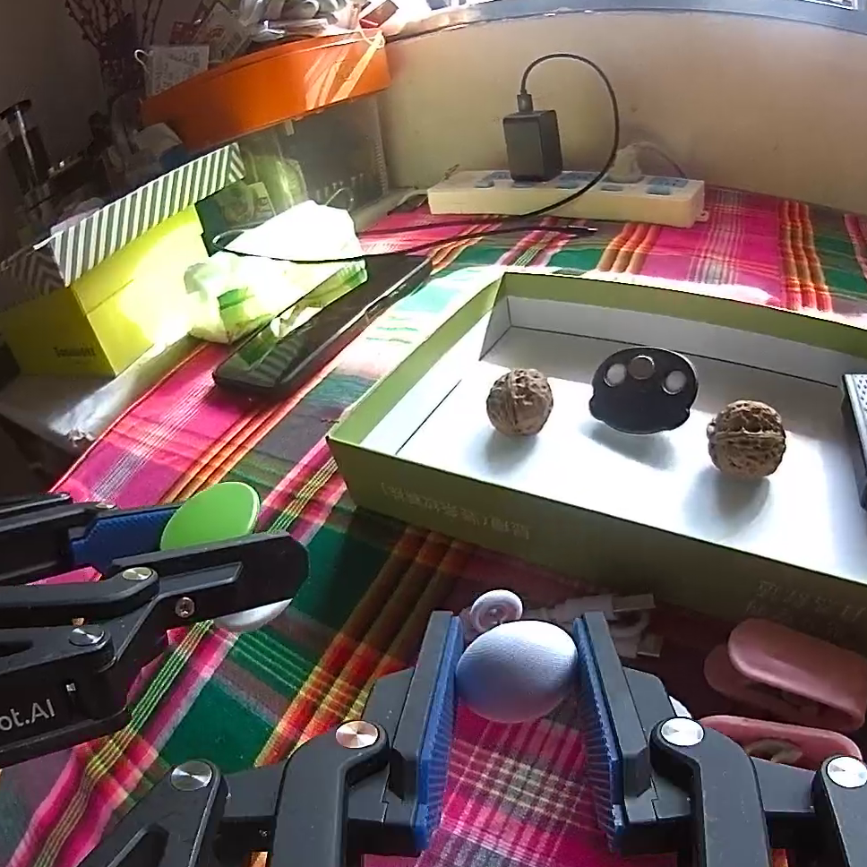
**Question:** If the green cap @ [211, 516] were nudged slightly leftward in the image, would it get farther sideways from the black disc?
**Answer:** yes

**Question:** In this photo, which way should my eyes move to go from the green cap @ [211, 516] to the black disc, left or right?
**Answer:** right

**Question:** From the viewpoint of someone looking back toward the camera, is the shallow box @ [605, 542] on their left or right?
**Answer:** left

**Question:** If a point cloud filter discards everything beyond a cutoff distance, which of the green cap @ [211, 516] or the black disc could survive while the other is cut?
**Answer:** the green cap

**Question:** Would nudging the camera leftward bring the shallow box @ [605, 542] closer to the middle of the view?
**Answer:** no

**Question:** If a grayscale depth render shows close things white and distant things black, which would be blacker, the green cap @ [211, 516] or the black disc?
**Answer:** the black disc

